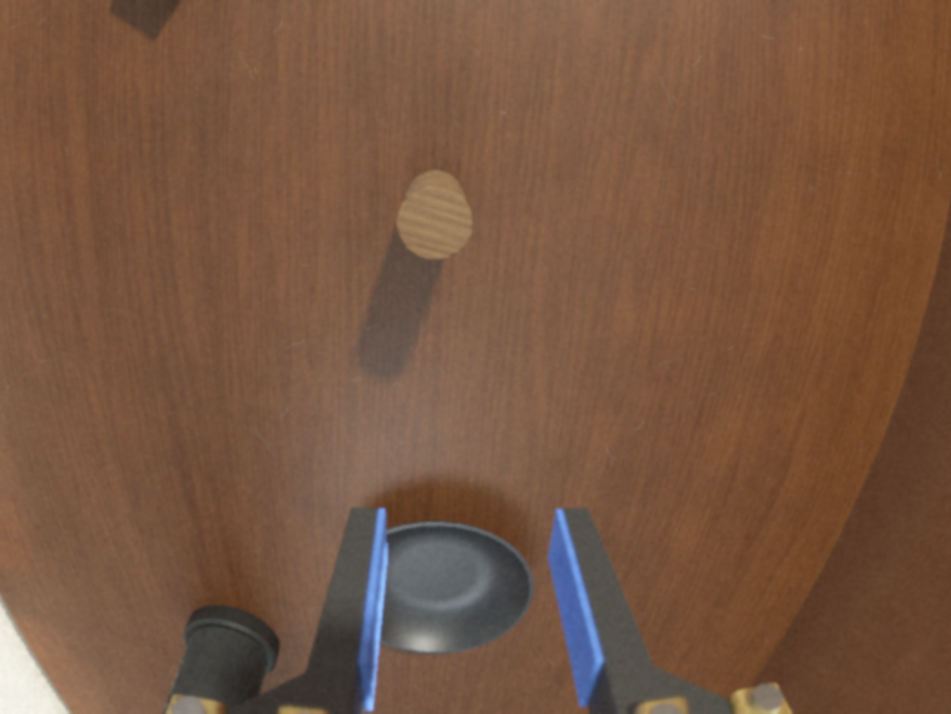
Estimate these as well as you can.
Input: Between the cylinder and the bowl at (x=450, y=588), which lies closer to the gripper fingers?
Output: cylinder
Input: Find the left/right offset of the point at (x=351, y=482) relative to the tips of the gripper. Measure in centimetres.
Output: left by 6.7
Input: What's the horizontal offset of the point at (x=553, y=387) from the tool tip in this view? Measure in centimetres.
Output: right by 6.9
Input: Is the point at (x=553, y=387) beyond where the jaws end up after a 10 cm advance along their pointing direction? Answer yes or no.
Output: yes
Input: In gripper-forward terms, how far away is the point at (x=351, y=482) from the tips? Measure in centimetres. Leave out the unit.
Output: 24.3
